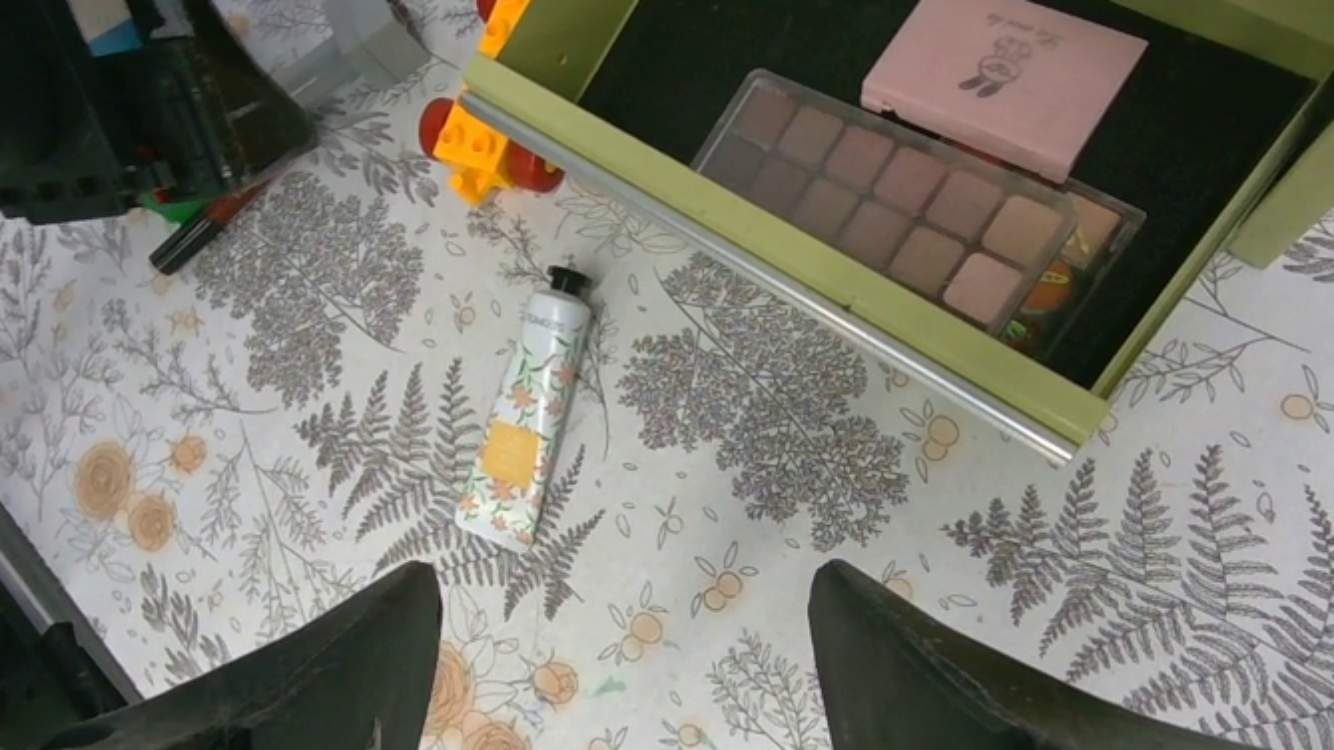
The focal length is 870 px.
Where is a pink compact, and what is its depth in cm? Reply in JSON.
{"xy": [998, 70], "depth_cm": 28.0}
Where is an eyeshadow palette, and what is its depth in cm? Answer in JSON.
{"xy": [952, 224], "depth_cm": 28.0}
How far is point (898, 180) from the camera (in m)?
0.290
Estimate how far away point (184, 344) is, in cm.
42.8
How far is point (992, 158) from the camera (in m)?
0.283
